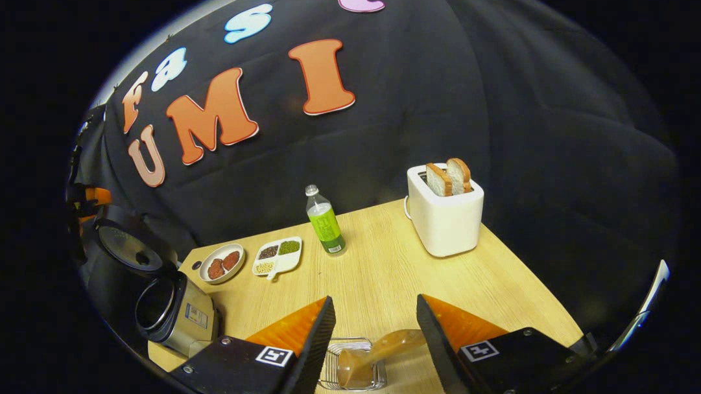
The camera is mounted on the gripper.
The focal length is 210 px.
I need to know: is the wooden table at (394, 275) over 0.3 meters from the camera? Reply YES or NO.
Answer:
YES.
For my depth test, please say which of the spot at (303, 278) and the spot at (257, 159) is the farther object. Tell me briefly.
Answer:
The spot at (257, 159) sits farther back.
How much distance separates the camera from the round plate at (221, 263) (meters)? Tell me briefly.
Answer:
Roughly 0.56 meters from the viewpoint.
Now determine: the spot at (427, 173) or the spot at (262, 116), which is farther from the camera? Tell me briefly.
Answer:
Probably the spot at (262, 116).
Please tell me the depth of the spot at (287, 264) as seen from the camera. Measure in meters. Tell me briefly.
Answer:
About 0.49 meters.
Depth reading at the spot at (457, 264) (meters)? Tell me briefly.
Answer:
0.36 meters or so.
Based on this photo, what's the distance between the wooden table at (394, 275) and the round plate at (221, 263) (meters)? Tell me briefly.
Answer:
My estimate is 0.56 meters.
